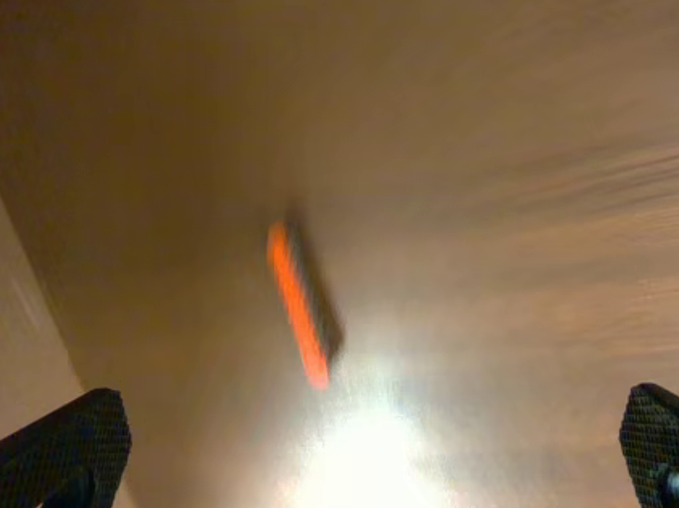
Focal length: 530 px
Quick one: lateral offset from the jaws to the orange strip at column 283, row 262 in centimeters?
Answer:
8 cm to the left.
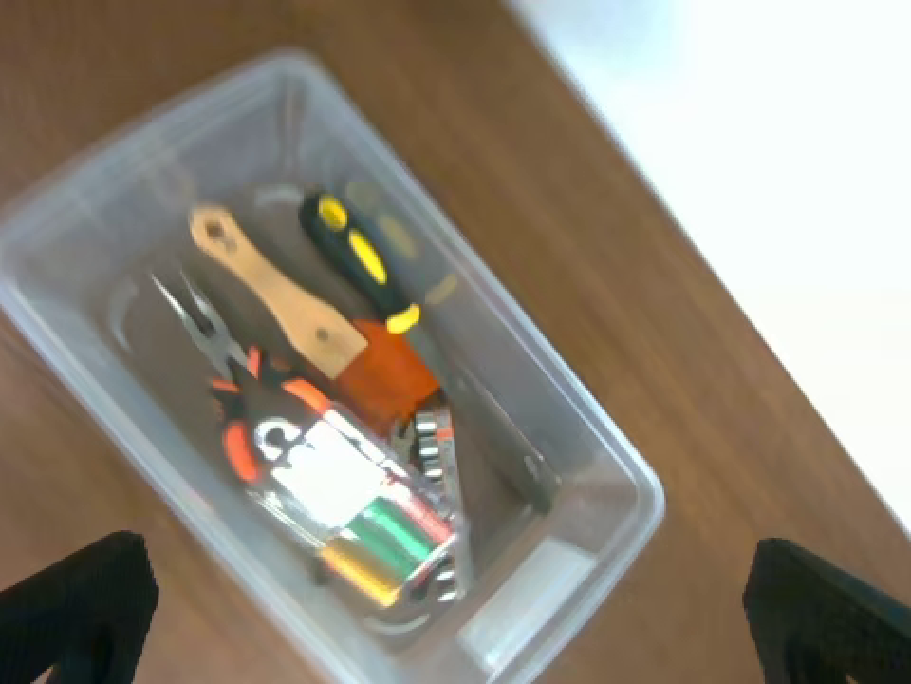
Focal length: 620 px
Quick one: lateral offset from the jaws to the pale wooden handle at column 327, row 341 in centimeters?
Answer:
8 cm to the left.
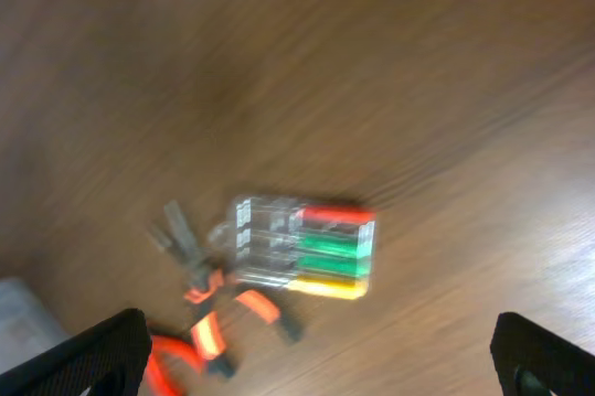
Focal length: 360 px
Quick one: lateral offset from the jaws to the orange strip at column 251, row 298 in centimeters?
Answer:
6 cm to the left.
